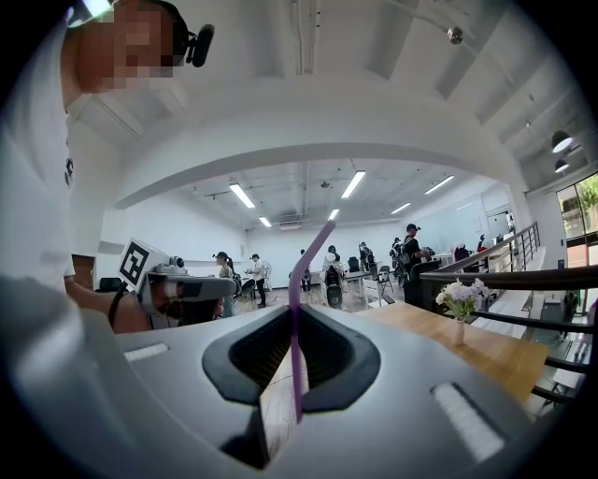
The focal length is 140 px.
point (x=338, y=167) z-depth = 371 centimetres
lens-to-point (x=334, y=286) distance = 277 centimetres
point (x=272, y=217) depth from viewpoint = 600 centimetres
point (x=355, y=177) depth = 277 centimetres
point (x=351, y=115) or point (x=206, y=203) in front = point (x=351, y=115)
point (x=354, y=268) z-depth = 616 centimetres
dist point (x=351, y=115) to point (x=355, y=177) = 184 centimetres
